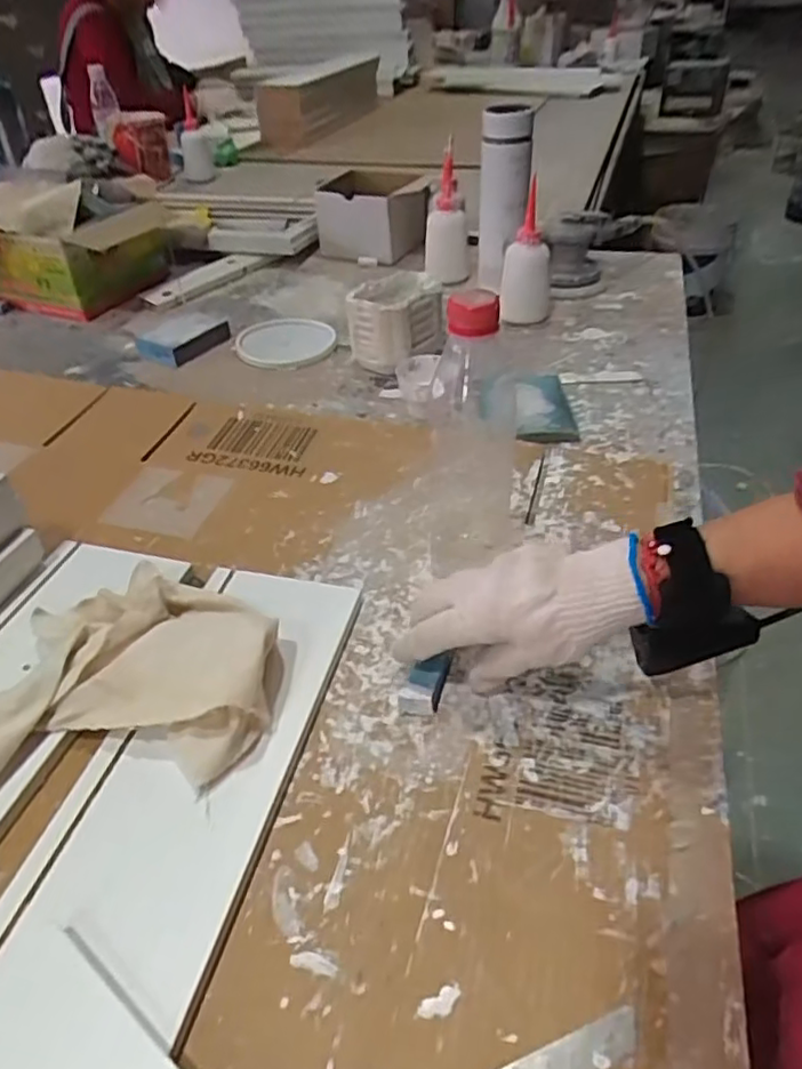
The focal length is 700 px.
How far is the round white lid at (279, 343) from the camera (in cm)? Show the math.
Endpoints: (234, 345), (336, 341)
Physical size ~ 13.3 cm
Size in pixels = sqrt((336 - 234)**2 + (345 - 341)**2) = 102 px
Distance = focal length * physical size / size in pixels = 700 * 13.3 / 102 = 91.3 cm
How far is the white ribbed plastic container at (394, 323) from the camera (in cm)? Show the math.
Endpoints: (394, 272), (394, 375)
Physical size ~ 12.3 cm
Size in pixels = 375 - 272 = 103 px
Distance = focal length * physical size / size in pixels = 700 * 12.3 / 103 = 83.6 cm
